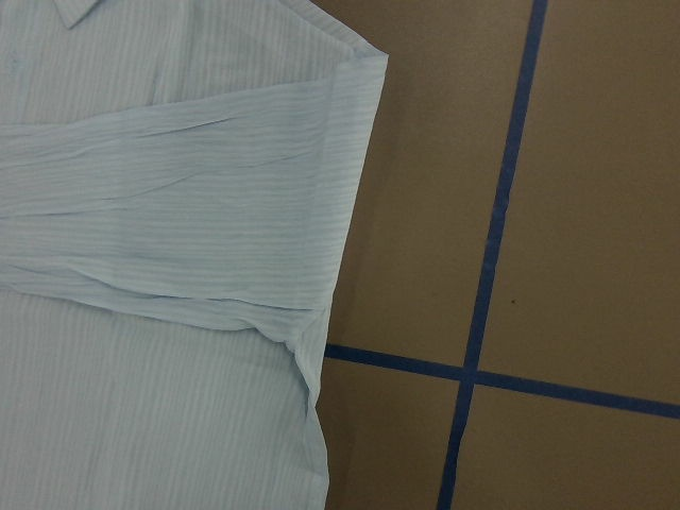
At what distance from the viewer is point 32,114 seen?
1.148 ft

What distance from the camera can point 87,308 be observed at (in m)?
0.349

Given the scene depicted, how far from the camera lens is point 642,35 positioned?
33.8 centimetres

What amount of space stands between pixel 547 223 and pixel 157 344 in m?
0.287

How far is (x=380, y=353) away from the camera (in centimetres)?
34.6

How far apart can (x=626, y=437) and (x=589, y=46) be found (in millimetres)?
273

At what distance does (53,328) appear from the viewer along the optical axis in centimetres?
35.0

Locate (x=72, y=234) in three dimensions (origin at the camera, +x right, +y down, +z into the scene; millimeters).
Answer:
(-190, -14, 347)

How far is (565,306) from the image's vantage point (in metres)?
0.342

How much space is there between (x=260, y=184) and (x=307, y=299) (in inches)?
3.41

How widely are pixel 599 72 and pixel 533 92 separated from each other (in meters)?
0.047

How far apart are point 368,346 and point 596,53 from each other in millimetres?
258

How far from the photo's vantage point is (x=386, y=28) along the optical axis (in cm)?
34.4

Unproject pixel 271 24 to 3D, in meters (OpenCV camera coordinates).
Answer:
(-0.049, -0.160, 0.344)

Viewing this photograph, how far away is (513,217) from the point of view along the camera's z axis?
1.123 feet

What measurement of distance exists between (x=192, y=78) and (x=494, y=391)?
306 millimetres

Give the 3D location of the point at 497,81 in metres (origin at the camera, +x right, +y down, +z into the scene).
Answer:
(0.109, -0.120, 0.342)

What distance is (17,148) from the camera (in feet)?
1.143
